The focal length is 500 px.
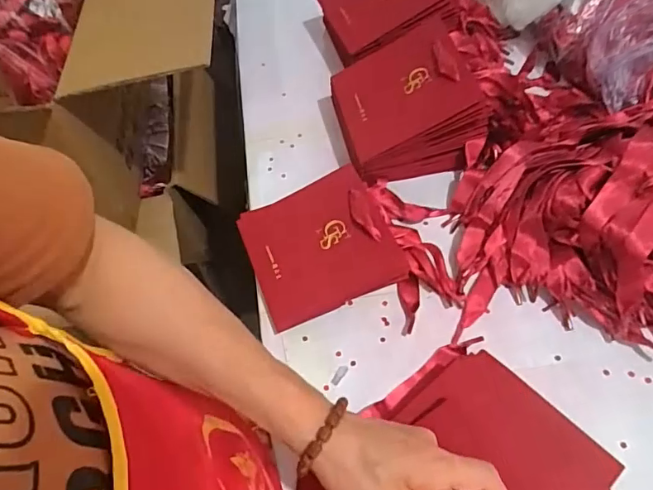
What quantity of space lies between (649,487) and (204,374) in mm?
352

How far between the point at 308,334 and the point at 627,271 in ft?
0.930

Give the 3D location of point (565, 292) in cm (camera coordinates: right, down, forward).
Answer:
(22.4, 4.5, 47.0)

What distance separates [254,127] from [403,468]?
0.486 metres

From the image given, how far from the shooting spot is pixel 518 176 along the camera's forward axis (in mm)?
511

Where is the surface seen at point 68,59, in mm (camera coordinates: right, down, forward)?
(-357, -257, 693)

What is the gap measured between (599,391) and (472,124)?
285 mm

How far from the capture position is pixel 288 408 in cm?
30.1

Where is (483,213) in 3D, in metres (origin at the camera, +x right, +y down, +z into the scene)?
(0.159, -0.032, 0.509)

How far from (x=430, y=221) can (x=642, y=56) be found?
11.51 inches

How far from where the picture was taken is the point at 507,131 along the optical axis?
0.566 m

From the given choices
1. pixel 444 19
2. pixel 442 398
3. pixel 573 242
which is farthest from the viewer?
pixel 444 19

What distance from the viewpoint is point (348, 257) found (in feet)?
1.608

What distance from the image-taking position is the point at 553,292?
1.565 ft

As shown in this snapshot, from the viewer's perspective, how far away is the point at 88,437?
16.6 centimetres

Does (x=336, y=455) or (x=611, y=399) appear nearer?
(x=336, y=455)

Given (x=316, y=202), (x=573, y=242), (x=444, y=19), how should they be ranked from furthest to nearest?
(x=444, y=19) > (x=316, y=202) > (x=573, y=242)

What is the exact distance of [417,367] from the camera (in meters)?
0.456

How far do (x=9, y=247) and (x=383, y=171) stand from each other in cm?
40.2

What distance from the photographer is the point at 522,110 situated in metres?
0.554

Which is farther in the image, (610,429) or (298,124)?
(298,124)

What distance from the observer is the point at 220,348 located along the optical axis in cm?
30.6

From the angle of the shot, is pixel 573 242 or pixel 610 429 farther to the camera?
pixel 573 242
